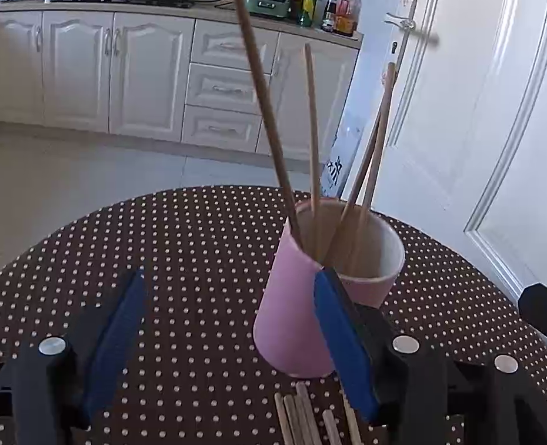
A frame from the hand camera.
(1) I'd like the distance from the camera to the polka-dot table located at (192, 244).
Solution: Looks like 0.337 meters.
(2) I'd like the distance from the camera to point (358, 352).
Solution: Looks like 0.082 meters.
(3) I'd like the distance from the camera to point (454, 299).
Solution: Looks like 0.350 meters.
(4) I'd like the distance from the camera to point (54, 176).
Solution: Looks like 1.414 meters.
